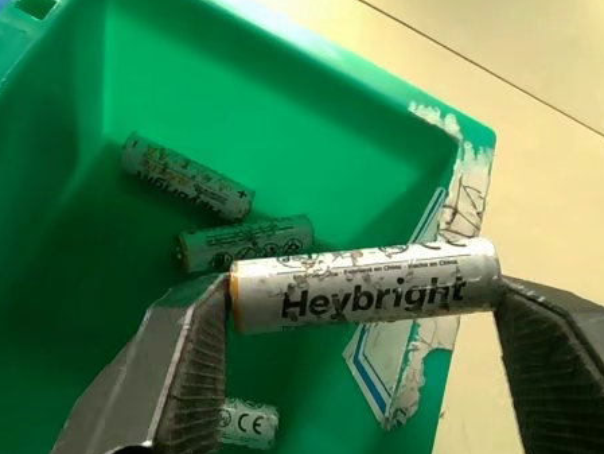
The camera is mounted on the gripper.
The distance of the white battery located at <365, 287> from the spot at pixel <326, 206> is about 9.2 centimetres.
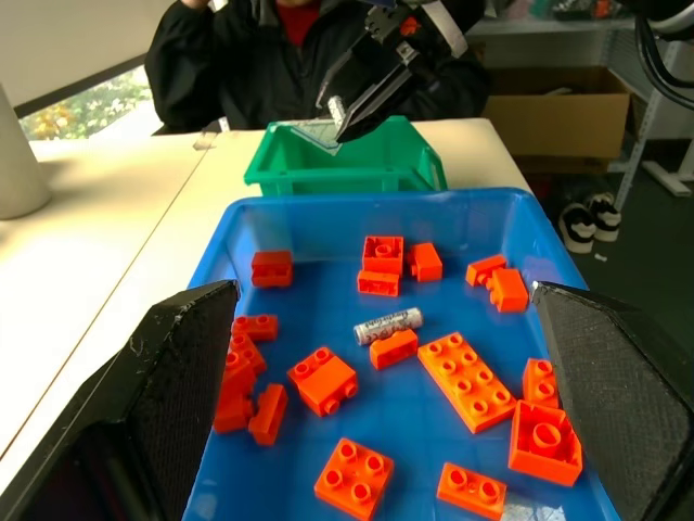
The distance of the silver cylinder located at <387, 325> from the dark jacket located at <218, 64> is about 72.9 centimetres.
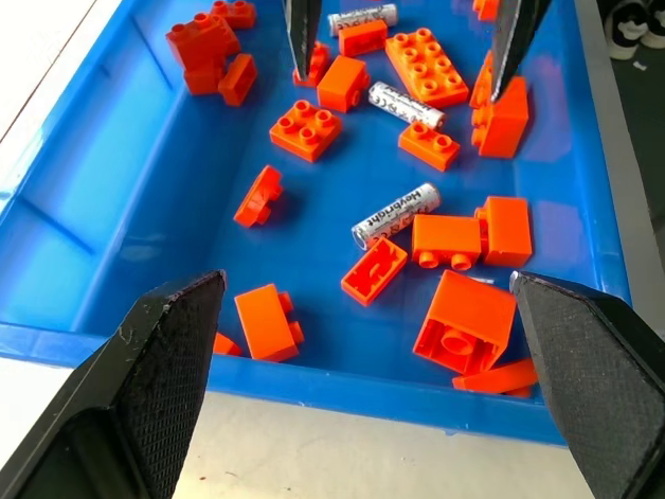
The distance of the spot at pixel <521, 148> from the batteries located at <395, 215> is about 7.9 centimetres.
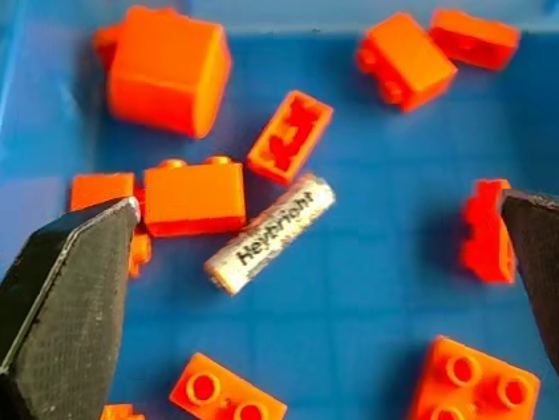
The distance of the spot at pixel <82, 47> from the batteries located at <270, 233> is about 9.3 centimetres.
